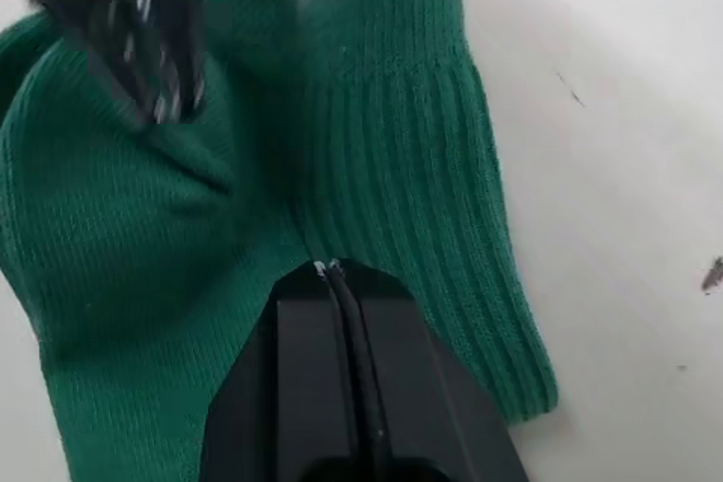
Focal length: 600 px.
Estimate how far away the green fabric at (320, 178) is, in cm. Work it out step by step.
True size ~ 9.0 cm
Endpoints: (12, 286), (488, 120)
Size in pixels = sqrt((488 - 12)**2 + (286 - 120)**2) = 504 px
Depth = focal length * true size / size in pixels = 600 * 9.0 / 504 = 10.7 cm
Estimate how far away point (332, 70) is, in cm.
11.6
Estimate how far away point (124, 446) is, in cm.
9.7
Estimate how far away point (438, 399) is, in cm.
6.2
